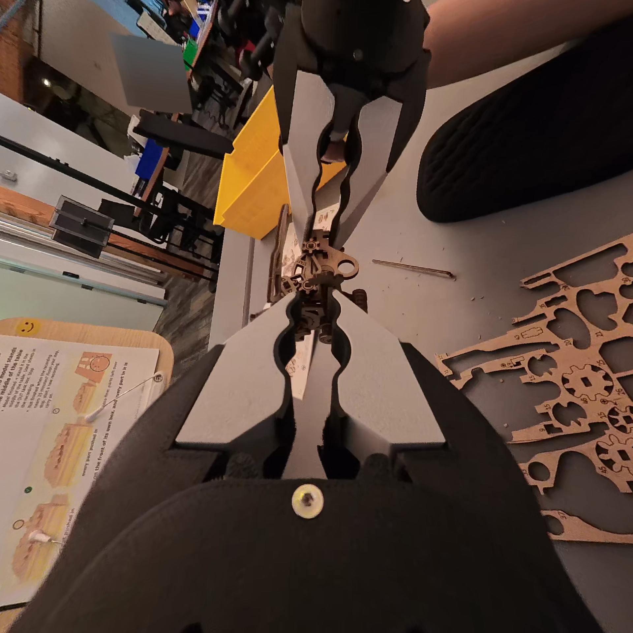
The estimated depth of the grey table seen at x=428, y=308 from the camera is 26.8 centimeters.
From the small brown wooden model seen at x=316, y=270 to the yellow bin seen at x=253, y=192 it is 37.4 centimeters.
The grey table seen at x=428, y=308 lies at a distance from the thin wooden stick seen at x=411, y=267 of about 5.1 centimeters.
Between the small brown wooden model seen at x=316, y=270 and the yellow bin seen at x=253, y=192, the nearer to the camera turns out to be the small brown wooden model.
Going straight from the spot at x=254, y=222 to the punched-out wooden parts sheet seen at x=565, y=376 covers 51.3 centimeters.
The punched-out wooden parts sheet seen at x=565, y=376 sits 18.1 centimeters from the camera.
